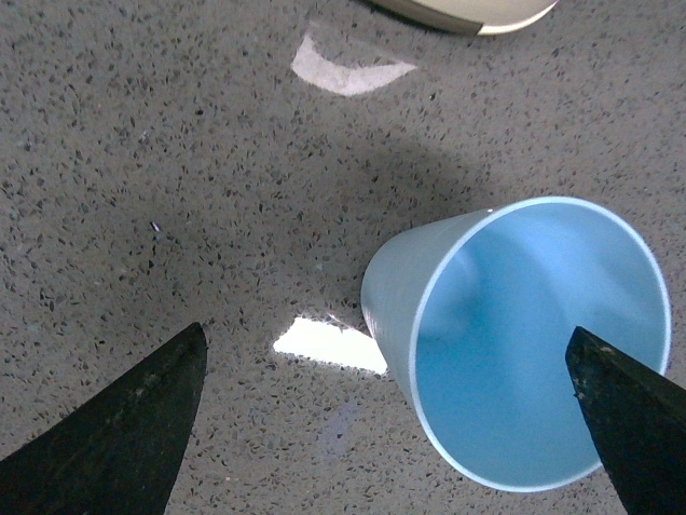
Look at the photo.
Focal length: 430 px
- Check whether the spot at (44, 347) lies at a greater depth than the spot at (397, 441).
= No
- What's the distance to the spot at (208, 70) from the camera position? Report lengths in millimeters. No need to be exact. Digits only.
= 163
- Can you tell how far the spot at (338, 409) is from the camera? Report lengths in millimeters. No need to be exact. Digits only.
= 184
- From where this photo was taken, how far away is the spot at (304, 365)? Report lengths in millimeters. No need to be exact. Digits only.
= 179
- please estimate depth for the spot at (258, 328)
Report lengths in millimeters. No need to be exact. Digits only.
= 174
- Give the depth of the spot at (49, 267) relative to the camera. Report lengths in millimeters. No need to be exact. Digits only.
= 155
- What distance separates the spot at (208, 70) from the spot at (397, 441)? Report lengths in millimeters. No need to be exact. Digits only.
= 173
